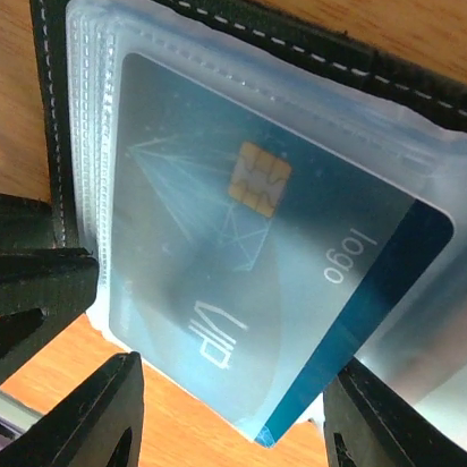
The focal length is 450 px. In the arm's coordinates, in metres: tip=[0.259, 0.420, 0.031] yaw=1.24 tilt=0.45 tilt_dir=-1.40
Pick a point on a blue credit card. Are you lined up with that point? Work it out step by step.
Blue credit card: at (263, 254)
Spot straight below the gripper: (238, 363)
Offset right in the picture ≈ 0.004 m
Offset up in the picture ≈ 0.033 m
Picture right, in the arm's axes = (cos(yaw), sin(yaw)) = (cos(1.24), sin(1.24)) = (0.325, 0.946)
Picture up, in the arm's axes = (-sin(yaw), cos(yaw)) = (-0.946, 0.325)
Move = offset right × picture right + offset up × picture up = 0.004 × (0.325, 0.946) + 0.033 × (-0.946, 0.325) = (-0.030, 0.015) m
Goal = tip + move = (0.259, 0.420) + (-0.030, 0.015) = (0.229, 0.435) m
Distance to move = √((-0.030)² + 0.015²) = 0.034 m
Lined up (within 0.02 m)? 0.034 ≥ 0.02, so no
